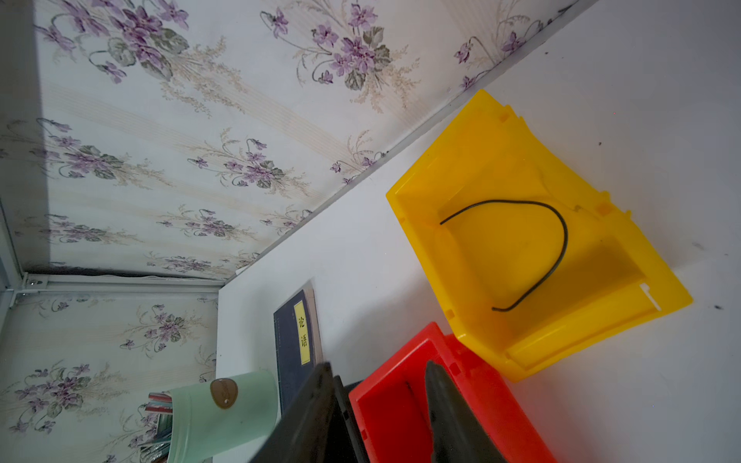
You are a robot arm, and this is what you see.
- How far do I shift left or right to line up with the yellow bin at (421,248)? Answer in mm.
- right 40 mm
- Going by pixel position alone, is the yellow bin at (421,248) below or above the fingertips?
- above
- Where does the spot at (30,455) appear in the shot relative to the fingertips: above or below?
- below
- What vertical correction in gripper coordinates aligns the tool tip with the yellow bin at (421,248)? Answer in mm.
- down 25 mm
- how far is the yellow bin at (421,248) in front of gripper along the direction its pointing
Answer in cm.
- 13.0 cm
